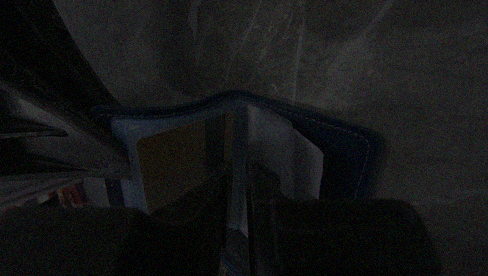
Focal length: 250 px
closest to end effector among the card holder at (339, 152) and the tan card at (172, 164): the tan card
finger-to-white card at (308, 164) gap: 46 millimetres
